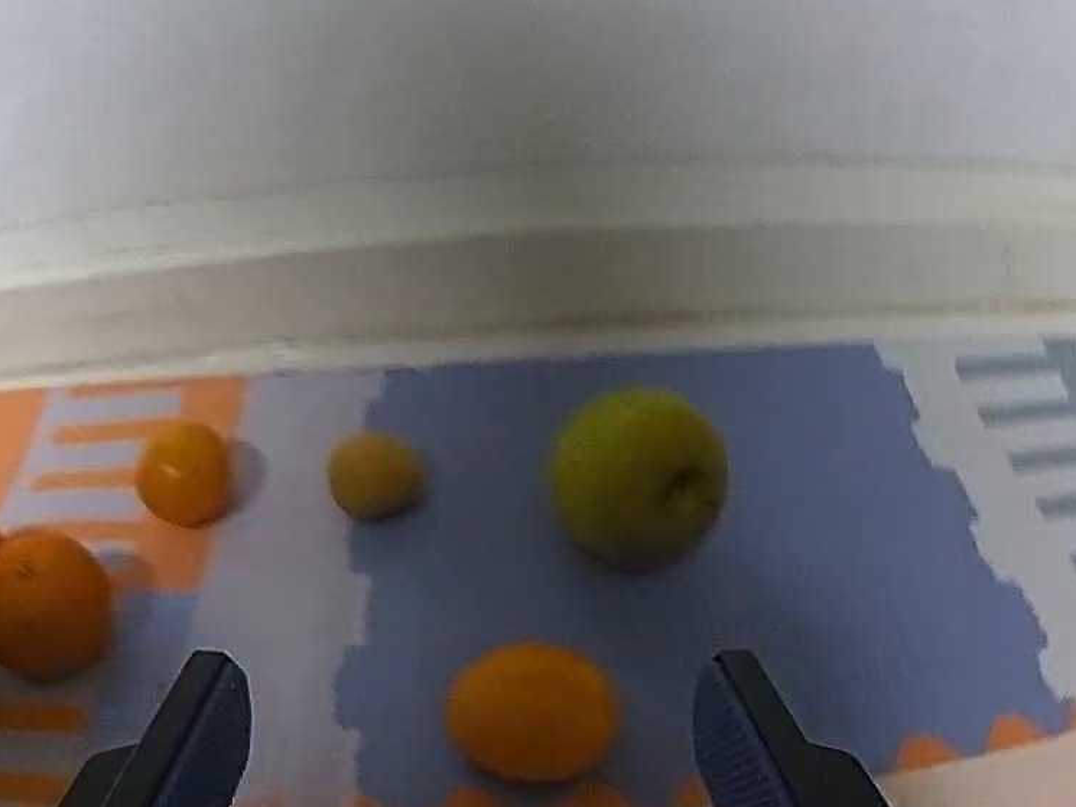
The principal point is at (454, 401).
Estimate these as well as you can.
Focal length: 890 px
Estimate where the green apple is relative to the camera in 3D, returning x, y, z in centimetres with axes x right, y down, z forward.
(4.2, 1.3, 22.2)

